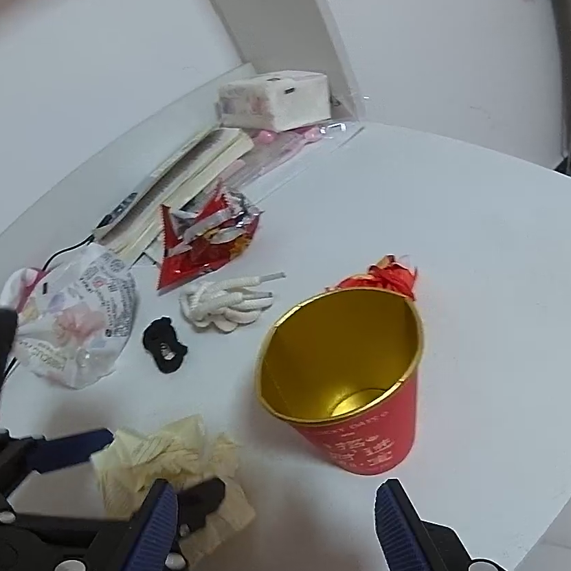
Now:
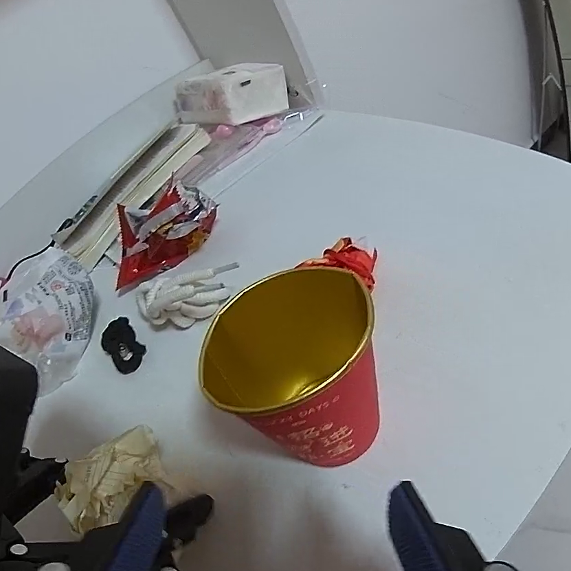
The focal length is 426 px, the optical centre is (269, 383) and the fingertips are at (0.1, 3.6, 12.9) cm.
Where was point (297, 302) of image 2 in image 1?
[351, 320]
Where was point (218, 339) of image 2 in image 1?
[275, 350]
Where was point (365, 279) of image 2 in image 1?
[409, 297]
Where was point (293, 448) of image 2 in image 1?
[337, 456]
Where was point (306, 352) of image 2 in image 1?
[357, 367]
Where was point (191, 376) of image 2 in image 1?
[234, 380]
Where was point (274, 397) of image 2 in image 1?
[325, 409]
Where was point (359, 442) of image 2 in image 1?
[397, 453]
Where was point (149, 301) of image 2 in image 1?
[194, 304]
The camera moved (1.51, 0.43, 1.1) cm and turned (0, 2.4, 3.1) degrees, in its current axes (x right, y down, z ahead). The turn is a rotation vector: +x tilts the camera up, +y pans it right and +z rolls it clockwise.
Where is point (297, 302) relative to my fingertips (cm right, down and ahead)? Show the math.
Match in image 1: (351, 320)
Lens distortion: small
Without the rotation = (351, 320) rotated by (0, -2.4, -3.1) degrees = (329, 317)
Parallax in x = 329 - 297 = 32 px
Pixels from centre = 329 - 269 = 60 px
Depth = (focal length * move right - pixels from centre * move ahead) / parallax = (426 * 1.51 - 60 * 1.1) / 32 = (643.26 - 66) / 32 = 577.26 / 32 = 18.0 cm
Right of the camera = (x - centre x) * depth / focal length = (297 - 269) * 18.0 / 426 = 1.2 cm
Down from the camera = (y - centre y) * depth / focal length = (302 - 383) * 18.0 / 426 = -3.4 cm
Offset = (right, down, depth) - fingertips = (1.2, -3.4, 18.0) - (0.1, 3.6, 12.9) = (1.1, -7.0, 5.1) cm
Between the fingers? no
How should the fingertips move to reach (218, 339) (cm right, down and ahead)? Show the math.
Match in image 1: (275, 350)
Lens distortion: small
Without the rotation = (275, 350) rotated by (0, -2.4, -3.1) degrees = (255, 350)
Parallax in x = 255 - 218 = 37 px
Pixels from centre = 255 - 269 = -14 px
Depth = (focal length * move right - pixels from centre * move ahead) / parallax = (426 * 1.51 - (-14) * 1.1) / 37 = (643.26 - (-15.4)) / 37 = 658.66 / 37 = 17.8 cm
Right of the camera = (x - centre x) * depth / focal length = (218 - 269) * 17.8 / 426 = -2.1 cm
Down from the camera = (y - centre y) * depth / focal length = (339 - 383) * 17.8 / 426 = -1.8 cm
Offset = (right, down, depth) - fingertips = (-2.1, -1.8, 17.8) - (0.1, 3.6, 12.9) = (-2.2, -5.4, 4.9) cm
Between the fingers? no
